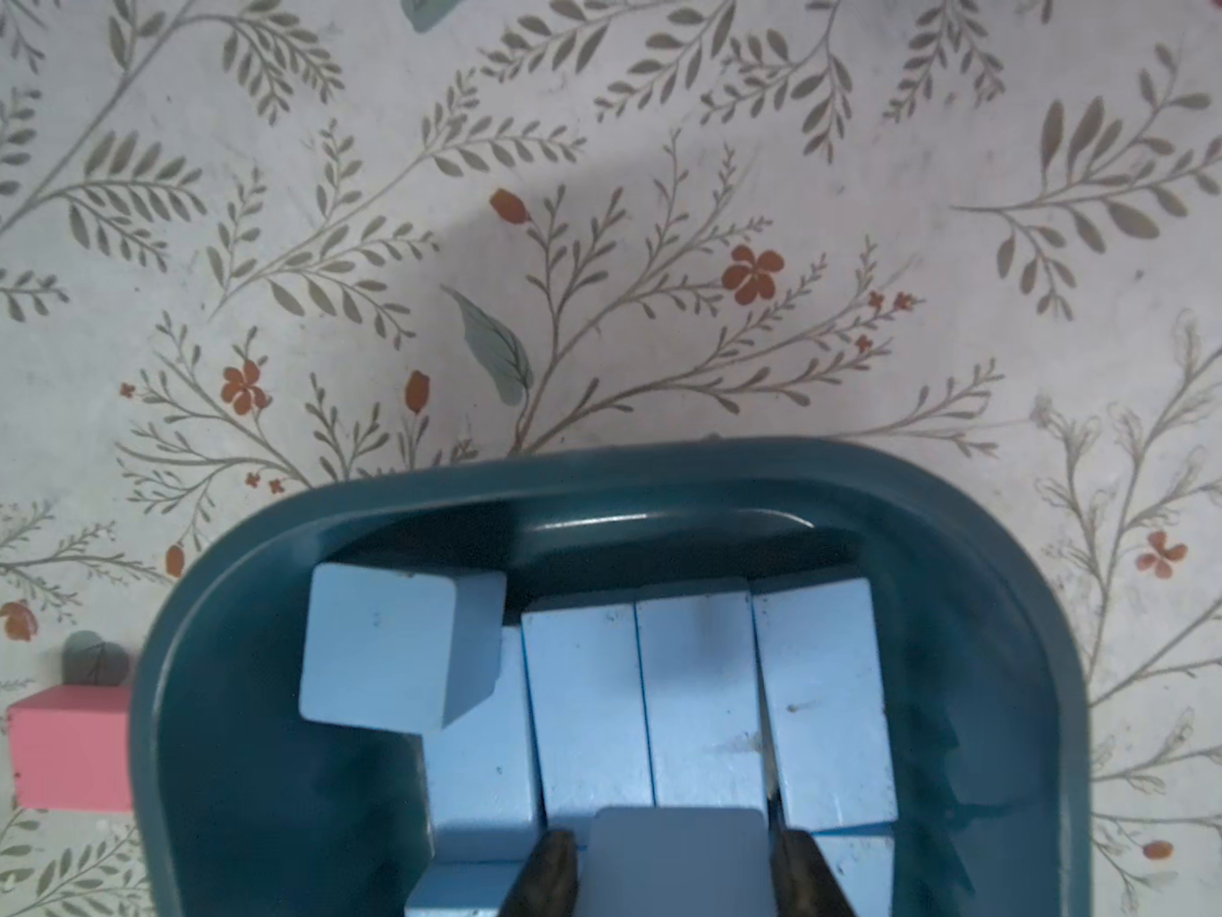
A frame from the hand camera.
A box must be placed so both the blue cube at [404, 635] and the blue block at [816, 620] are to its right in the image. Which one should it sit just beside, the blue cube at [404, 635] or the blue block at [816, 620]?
the blue cube
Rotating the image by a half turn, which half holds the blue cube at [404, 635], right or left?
right
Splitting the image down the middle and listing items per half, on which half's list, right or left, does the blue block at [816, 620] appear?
right
